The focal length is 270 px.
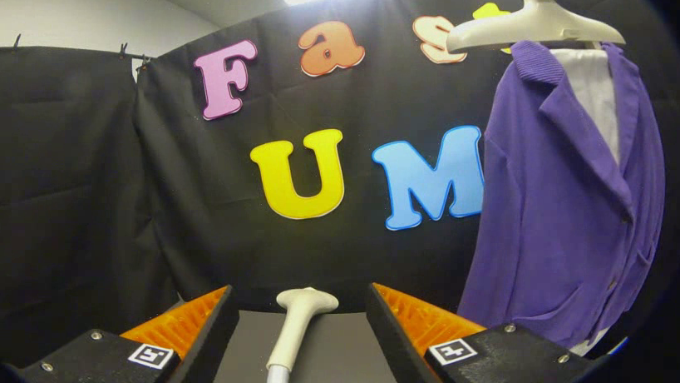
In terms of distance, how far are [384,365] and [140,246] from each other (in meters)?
0.92

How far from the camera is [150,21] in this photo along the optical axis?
117.3 centimetres

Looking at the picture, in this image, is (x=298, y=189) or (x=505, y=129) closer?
(x=505, y=129)

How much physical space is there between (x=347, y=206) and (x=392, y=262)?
0.27 metres

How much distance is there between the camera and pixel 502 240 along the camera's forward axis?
0.31m

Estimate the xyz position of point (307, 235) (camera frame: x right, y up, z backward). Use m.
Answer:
(-0.107, -0.172, -0.919)

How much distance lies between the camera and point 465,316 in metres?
0.35

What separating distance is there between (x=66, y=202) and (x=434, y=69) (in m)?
1.31

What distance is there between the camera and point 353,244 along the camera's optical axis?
90.1 centimetres

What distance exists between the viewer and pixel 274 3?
2.04 meters

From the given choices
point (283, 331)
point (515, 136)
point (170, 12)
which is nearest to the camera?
point (515, 136)

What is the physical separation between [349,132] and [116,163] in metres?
0.85

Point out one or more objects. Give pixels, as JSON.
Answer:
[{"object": "cream hanger", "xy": [532, 22]}]

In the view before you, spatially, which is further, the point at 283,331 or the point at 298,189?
the point at 298,189

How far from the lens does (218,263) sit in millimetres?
920

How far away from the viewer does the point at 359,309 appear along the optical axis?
92.0 centimetres

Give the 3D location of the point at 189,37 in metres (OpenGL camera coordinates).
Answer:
(-1.180, 1.436, -1.622)

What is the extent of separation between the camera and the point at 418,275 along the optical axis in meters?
0.88
